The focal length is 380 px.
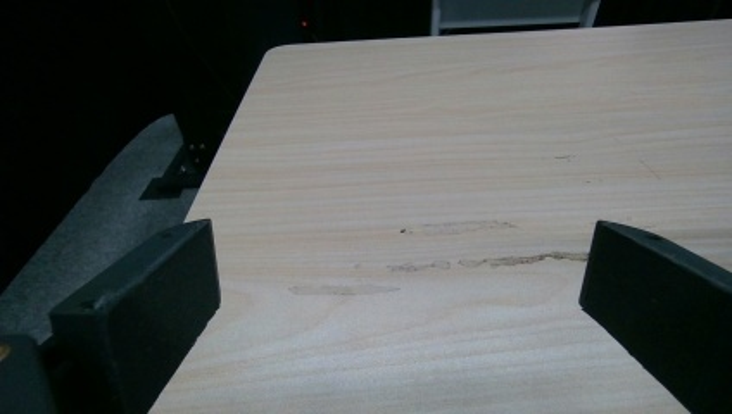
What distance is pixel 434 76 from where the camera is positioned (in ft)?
1.12

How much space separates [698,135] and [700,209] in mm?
86

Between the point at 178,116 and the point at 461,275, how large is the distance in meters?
1.40

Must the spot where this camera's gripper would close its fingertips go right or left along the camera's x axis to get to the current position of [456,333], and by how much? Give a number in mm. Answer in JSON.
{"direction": "right", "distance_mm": 27}

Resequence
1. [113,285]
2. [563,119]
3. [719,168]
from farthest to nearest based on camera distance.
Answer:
[563,119], [719,168], [113,285]

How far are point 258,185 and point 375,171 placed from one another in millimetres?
73

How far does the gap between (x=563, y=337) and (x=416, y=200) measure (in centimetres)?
9.9

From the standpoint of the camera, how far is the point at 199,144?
139.6cm

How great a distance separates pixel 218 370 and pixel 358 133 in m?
0.18

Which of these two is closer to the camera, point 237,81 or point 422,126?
point 422,126

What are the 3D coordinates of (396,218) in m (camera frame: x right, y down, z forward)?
(0.016, 0.006, 0.203)

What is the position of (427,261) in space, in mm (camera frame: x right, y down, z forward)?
(29, 26, 180)

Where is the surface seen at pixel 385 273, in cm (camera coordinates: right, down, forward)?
(0.9, 3.1, 17.6)

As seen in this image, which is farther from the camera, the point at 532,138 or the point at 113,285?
the point at 532,138

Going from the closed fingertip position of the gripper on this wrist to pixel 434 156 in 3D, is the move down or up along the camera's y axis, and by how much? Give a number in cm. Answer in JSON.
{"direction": "up", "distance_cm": 4.1}

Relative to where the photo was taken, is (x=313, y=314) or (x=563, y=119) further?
(x=563, y=119)

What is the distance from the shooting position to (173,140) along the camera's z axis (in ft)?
4.79

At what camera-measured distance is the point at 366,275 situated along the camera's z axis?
17.6 cm

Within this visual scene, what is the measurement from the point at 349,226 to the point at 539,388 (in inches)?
4.41

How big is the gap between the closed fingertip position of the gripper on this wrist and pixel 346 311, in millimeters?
64

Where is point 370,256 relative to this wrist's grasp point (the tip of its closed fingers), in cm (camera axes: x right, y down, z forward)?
(-0.8, 1.7, 7.1)

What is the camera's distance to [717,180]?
21.3 cm

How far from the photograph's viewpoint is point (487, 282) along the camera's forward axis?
0.17 metres

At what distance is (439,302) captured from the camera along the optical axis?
0.534 ft

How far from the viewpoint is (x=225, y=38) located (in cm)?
121.6

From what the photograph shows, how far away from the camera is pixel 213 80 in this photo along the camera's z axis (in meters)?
1.28

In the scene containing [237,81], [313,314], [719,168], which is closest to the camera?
[313,314]
